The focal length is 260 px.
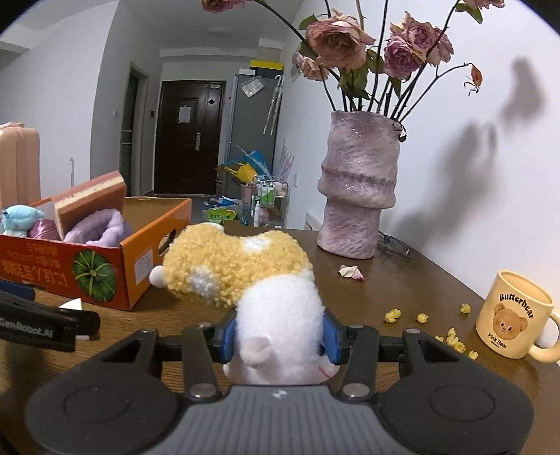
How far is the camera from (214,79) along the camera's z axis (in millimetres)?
3772

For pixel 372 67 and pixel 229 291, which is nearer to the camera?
pixel 229 291

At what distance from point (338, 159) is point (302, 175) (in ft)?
4.214

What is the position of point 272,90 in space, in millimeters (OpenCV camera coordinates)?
(-88, -1840, 2535)

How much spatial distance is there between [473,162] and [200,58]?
488.7 centimetres

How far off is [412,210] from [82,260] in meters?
0.629

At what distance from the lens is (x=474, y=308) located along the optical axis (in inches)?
11.93

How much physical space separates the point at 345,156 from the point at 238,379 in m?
0.356

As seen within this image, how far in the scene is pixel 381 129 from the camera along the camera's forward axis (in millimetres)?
343

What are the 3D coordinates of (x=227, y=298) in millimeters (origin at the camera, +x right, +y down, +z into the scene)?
(-31, 26, 147)

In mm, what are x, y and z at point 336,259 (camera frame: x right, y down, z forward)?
(92, 11, 421)

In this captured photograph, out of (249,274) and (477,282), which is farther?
(477,282)

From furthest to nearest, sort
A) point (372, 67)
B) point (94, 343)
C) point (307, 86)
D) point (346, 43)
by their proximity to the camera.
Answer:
point (307, 86)
point (372, 67)
point (346, 43)
point (94, 343)

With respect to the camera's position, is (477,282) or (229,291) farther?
(477,282)

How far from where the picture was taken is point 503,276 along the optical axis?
0.241 m

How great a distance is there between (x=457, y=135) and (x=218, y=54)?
4.578 metres

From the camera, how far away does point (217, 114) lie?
407.6cm

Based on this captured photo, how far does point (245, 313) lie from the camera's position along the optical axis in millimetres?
126

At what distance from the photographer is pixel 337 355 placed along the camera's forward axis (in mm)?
96

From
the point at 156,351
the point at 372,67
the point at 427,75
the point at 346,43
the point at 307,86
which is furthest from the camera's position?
the point at 307,86

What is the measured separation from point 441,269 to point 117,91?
3.511 metres

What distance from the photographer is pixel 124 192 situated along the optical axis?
284 millimetres

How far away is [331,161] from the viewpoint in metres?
0.398
